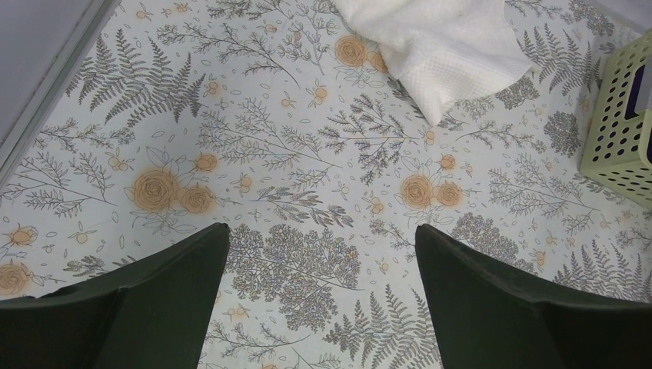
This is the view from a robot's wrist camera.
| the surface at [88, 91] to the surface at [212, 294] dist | 308 millimeters. |
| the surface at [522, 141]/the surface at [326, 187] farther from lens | The surface at [522, 141]. |
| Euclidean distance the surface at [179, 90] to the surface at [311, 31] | 163 millimeters. |
